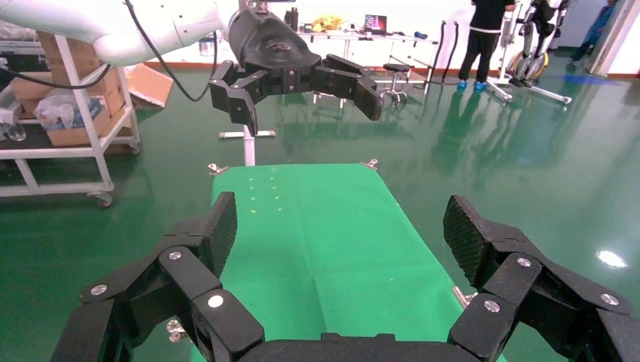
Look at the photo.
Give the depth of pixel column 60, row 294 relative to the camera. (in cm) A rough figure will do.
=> 148
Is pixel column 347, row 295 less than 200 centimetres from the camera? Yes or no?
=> yes
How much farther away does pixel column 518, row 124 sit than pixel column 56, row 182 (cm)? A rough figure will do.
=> 150
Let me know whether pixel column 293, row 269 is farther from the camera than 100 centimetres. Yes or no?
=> no
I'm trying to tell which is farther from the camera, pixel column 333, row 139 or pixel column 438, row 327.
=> pixel column 333, row 139
